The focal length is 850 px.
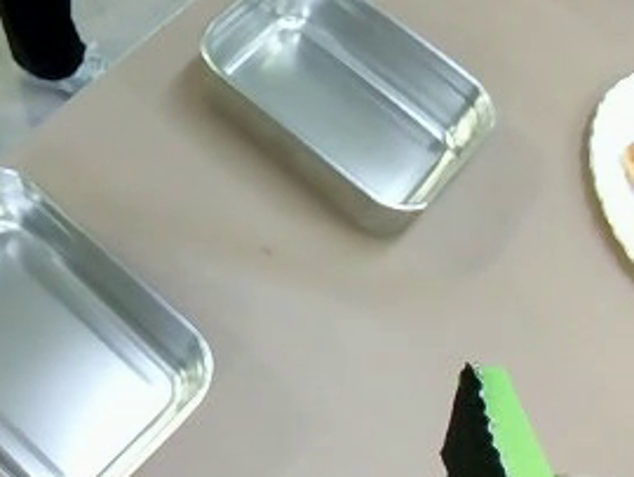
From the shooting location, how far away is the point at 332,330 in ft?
1.755

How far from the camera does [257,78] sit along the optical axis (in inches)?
23.43

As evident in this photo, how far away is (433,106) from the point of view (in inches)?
23.85

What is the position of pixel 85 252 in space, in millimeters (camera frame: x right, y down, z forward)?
(-130, 9, 469)

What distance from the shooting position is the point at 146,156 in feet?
1.805

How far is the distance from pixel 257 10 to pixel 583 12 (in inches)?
12.43

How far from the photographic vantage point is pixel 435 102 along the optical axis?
603 mm

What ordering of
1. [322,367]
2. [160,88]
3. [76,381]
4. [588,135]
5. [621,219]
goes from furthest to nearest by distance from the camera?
[588,135] > [621,219] > [160,88] > [322,367] > [76,381]

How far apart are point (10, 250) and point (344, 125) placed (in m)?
0.246

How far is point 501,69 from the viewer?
66.2 centimetres

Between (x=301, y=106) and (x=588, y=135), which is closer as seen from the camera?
(x=301, y=106)

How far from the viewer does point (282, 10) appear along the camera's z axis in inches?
23.75

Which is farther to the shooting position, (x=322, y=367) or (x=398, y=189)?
(x=398, y=189)

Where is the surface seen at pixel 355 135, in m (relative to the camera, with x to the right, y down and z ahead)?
(0.028, -0.072, 0.597)

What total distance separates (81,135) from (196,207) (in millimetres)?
91

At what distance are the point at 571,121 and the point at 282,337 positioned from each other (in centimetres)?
30.2

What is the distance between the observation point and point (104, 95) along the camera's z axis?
22.06 inches
